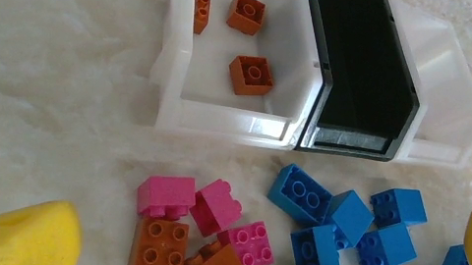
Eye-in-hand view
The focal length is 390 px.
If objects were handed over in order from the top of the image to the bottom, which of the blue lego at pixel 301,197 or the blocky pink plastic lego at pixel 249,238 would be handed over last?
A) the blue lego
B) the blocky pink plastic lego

B

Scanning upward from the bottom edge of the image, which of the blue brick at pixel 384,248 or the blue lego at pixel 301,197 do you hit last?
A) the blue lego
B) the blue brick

A

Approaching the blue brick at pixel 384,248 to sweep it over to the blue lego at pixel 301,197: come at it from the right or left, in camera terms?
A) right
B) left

A

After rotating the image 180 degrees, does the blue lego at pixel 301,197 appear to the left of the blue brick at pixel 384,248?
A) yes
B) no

B

